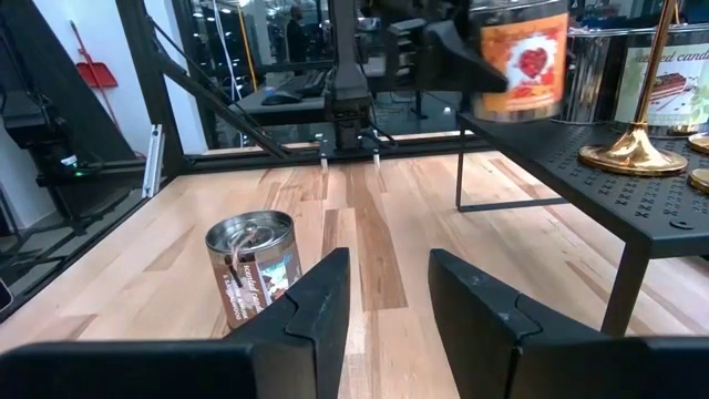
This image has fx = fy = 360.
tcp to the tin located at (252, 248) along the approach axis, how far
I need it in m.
0.159 metres.
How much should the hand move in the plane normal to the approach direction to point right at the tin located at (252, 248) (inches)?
Left by 3.7 inches / down by 3.2 inches.
